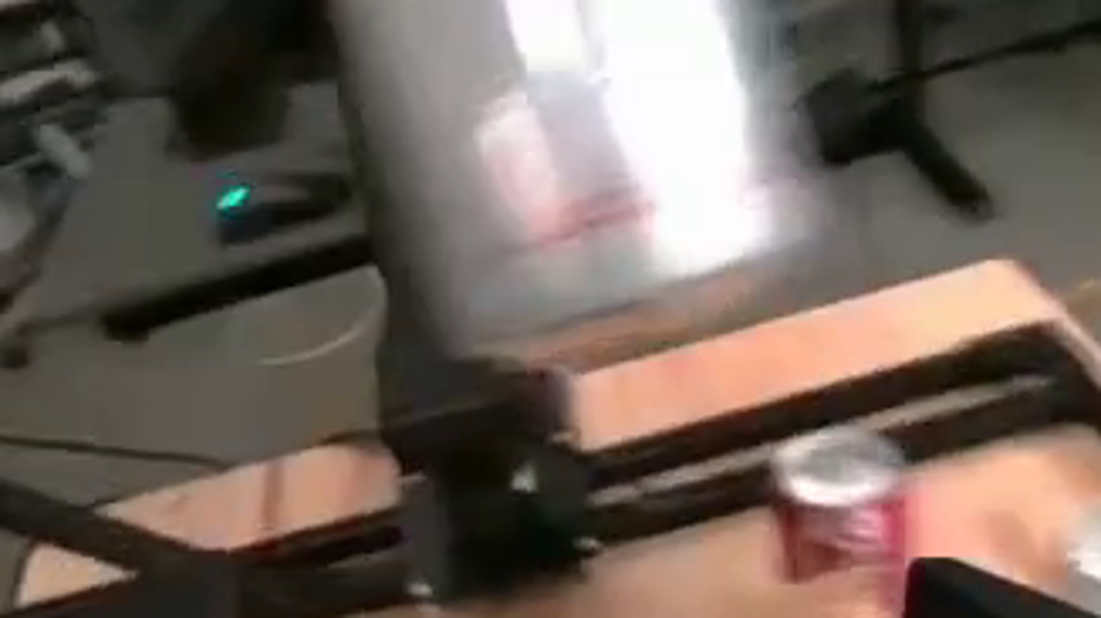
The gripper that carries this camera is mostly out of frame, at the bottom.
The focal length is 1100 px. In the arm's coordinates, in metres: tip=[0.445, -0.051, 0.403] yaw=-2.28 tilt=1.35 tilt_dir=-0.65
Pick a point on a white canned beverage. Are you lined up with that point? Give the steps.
White canned beverage: pixel (545, 5)
Where the gripper would land, going straight down: below the image
Error right in the image ~ 0.006 m
Error up in the image ~ 0.094 m
Image right, in the arm's axes = (cos(yaw), sin(yaw)) = (cos(-2.28), sin(-2.28)) = (-0.651, -0.759)
Image up, in the arm's axes = (-sin(yaw), cos(yaw)) = (0.759, -0.651)
Move = error right * image right + error up * image up = 0.006 * (-0.651, -0.759) + 0.094 * (0.759, -0.651) = (0.067, -0.066) m
New position = tip + move = (0.445, -0.051) + (0.067, -0.066) = (0.512, -0.117) m
Length of the move = sqrt(0.067**2 + (-0.066)**2) = 0.094 m
Lined up (within 0.02 m)? 0.094 >= 0.02, so no
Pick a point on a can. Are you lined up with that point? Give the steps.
Can: pixel (835, 471)
Where the gripper would land, going straight down: below the image
Error right in the image ~ 0.089 m
Error up in the image ~ 0.333 m
Image right, in the arm's axes = (cos(yaw), sin(yaw)) = (cos(-2.28), sin(-2.28)) = (-0.651, -0.759)
Image up, in the arm's axes = (-sin(yaw), cos(yaw)) = (0.759, -0.651)
Move = error right * image right + error up * image up = 0.089 * (-0.651, -0.759) + 0.333 * (0.759, -0.651) = (0.195, -0.284) m
New position = tip + move = (0.445, -0.051) + (0.195, -0.284) = (0.640, -0.335) m
Length of the move = sqrt(0.195**2 + (-0.284)**2) = 0.345 m
Lined up (within 0.02 m)? 0.345 >= 0.02, so no
